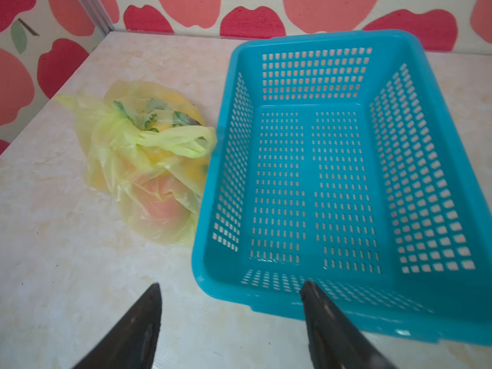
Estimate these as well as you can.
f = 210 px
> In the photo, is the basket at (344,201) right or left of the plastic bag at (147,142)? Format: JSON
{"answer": "right"}
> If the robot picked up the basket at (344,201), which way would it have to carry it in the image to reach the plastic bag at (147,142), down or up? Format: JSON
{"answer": "up"}
